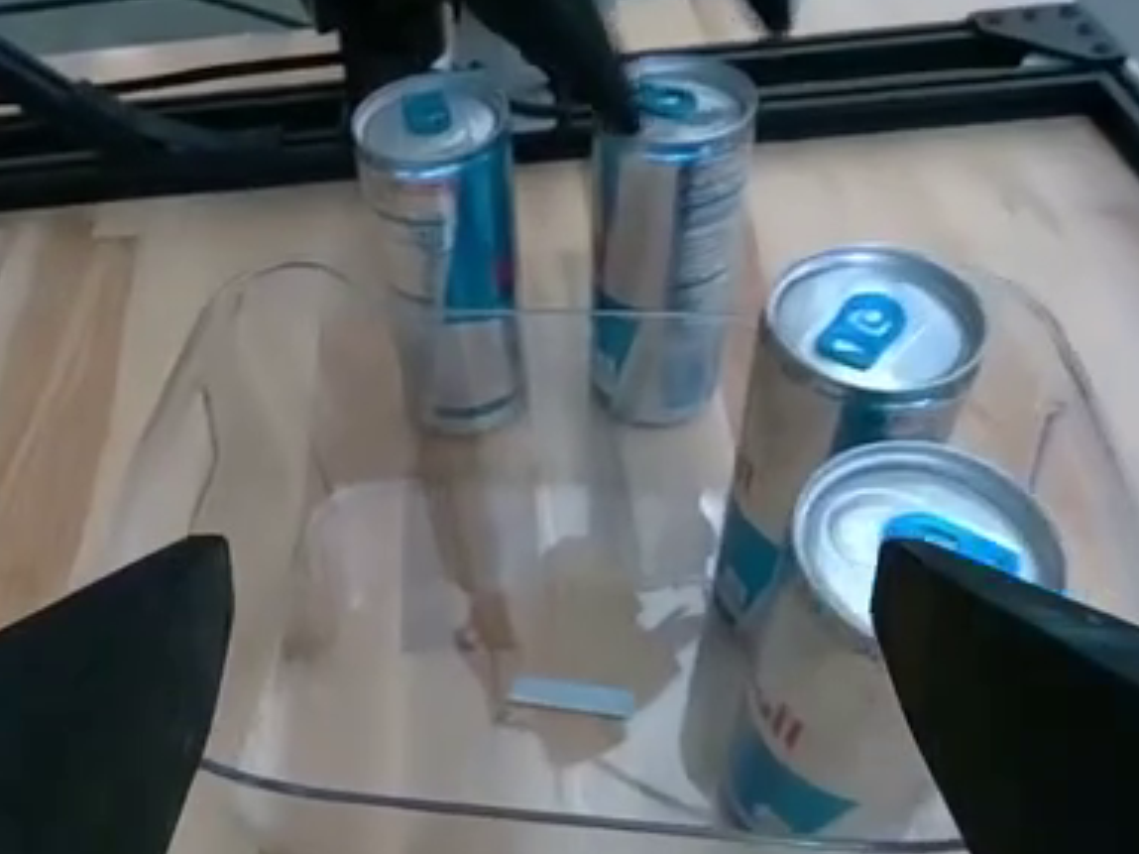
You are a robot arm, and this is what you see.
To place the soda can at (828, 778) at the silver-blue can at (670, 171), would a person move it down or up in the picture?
up
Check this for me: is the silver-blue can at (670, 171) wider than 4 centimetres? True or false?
true
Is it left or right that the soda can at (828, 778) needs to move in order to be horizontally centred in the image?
left
